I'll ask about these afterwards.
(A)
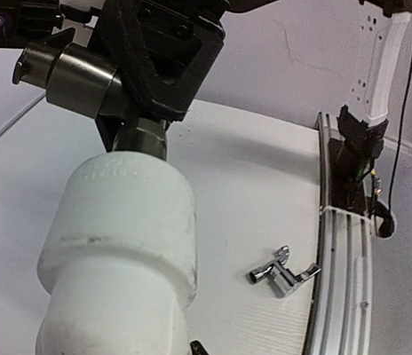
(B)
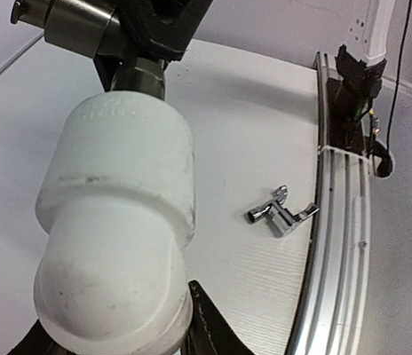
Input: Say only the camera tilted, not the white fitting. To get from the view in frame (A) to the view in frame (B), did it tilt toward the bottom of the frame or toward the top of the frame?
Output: toward the bottom of the frame
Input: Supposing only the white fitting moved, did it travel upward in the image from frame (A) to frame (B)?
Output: yes
